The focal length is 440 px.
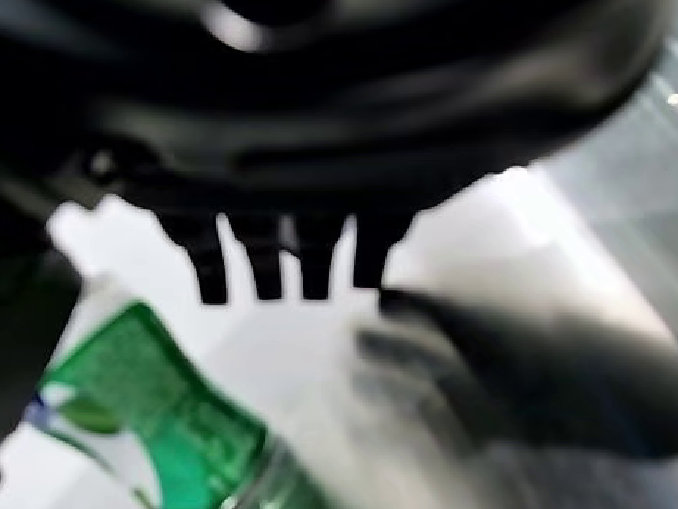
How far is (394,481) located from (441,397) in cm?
2.6

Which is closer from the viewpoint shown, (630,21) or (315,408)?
(630,21)

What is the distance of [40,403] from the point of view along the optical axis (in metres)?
0.10

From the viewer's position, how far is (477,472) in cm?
9.6

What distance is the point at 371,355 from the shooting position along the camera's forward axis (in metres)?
0.14

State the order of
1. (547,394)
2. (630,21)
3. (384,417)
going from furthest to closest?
1. (384,417)
2. (547,394)
3. (630,21)

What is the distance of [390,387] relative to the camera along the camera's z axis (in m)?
0.13

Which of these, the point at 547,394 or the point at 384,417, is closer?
the point at 547,394

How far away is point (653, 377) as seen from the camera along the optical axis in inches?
2.98

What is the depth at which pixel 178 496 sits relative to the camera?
103 millimetres

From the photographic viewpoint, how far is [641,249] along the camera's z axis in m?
0.09

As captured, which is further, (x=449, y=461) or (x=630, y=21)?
(x=449, y=461)

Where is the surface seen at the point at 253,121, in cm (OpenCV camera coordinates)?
(-1.0, -1.5, 5.2)

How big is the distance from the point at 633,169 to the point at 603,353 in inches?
1.80

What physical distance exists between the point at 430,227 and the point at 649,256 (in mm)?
81

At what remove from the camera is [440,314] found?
0.14 m

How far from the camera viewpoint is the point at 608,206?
0.10m

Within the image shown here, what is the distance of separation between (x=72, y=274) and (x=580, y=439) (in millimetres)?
88

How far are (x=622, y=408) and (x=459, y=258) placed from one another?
0.266ft

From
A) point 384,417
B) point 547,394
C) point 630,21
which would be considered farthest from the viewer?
point 384,417

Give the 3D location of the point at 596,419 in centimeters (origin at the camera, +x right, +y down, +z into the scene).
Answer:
(4.4, 2.8, 7.5)

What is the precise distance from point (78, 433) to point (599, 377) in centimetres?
12.0

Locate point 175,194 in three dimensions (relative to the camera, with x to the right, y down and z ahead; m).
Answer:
(-0.024, -0.009, 0.065)
